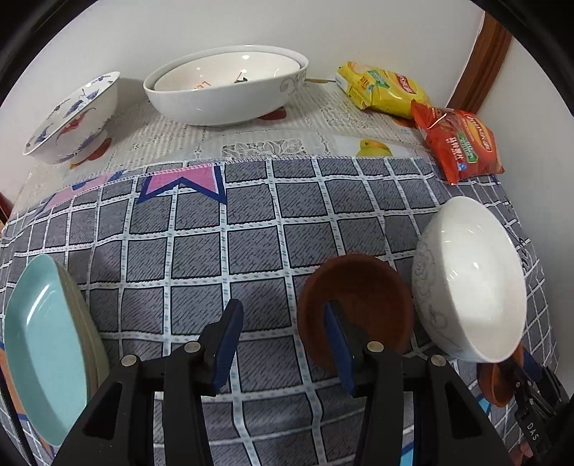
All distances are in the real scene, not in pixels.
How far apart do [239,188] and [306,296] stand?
0.351ft

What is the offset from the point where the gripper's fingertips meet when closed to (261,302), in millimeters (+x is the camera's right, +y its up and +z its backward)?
(-14, 1, -9)

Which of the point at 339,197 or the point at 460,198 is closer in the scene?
the point at 460,198

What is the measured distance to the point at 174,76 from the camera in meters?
0.202

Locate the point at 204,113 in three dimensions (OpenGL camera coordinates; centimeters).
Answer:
(-7.4, 12.8, -16.9)

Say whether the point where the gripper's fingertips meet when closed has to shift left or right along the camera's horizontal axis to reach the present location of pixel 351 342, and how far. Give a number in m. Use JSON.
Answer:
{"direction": "right", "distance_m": 0.027}

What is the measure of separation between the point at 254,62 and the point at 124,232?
0.286 m

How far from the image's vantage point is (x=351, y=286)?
0.436ft

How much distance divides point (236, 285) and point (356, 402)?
0.111 meters

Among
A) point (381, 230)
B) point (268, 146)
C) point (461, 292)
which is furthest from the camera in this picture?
point (268, 146)

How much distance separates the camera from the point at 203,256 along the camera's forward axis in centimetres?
14.9

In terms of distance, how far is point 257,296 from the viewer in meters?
0.140

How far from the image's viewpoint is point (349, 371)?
0.069 meters

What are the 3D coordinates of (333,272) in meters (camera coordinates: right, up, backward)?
(0.029, -0.013, -0.125)

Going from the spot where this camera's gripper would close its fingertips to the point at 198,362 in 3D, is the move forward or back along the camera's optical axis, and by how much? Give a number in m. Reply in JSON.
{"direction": "back", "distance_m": 0.061}

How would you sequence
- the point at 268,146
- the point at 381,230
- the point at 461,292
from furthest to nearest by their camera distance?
the point at 268,146, the point at 381,230, the point at 461,292

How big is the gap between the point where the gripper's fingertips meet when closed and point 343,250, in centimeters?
6.3

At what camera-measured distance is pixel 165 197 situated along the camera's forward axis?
164 millimetres

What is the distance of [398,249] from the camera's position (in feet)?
0.535

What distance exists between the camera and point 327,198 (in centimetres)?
17.7

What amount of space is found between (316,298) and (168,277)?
0.101 meters

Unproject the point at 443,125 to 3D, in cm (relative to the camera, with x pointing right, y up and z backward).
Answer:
(19.7, 15.2, -18.4)

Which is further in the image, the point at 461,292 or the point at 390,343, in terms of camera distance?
the point at 390,343

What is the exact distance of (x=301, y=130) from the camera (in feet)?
0.709

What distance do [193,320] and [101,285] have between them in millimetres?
88

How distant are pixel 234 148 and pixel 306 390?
0.672 ft

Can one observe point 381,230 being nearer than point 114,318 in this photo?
No
